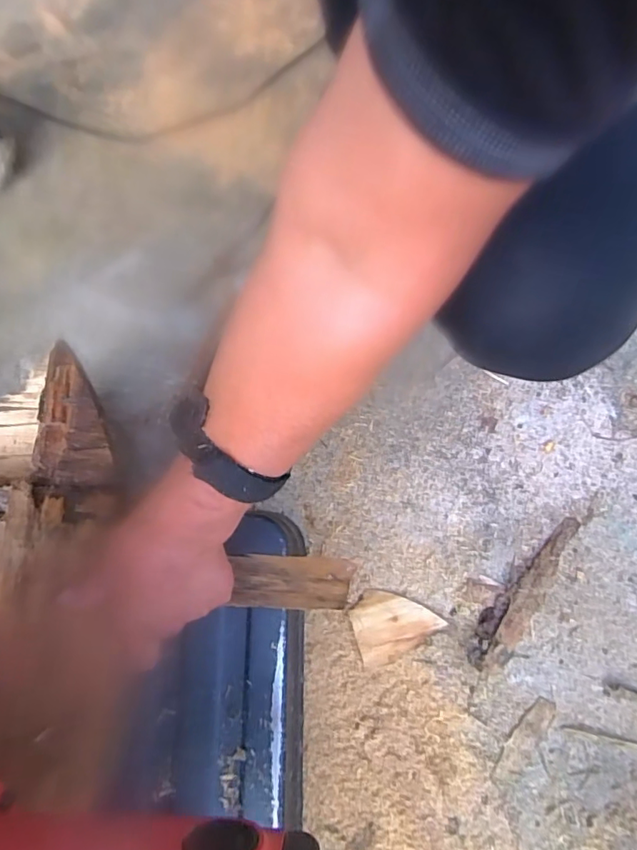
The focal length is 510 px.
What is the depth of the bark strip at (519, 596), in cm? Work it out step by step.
Edges: (580, 526), (467, 654)
Real span ~ 15.4 cm
Span in pixels = sqrt((580 - 467)**2 + (654 - 526)**2) = 171 px
Distance = focal length * real span / span in pixels = 510 * 15.4 / 171 = 45.9 cm
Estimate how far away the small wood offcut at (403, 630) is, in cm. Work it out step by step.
Edges: (363, 667), (440, 616)
Real span ~ 8.3 cm
Span in pixels = sqrt((440 - 363)**2 + (667 - 616)**2) = 92 px
Distance = focal length * real span / span in pixels = 510 * 8.3 / 92 = 46.0 cm
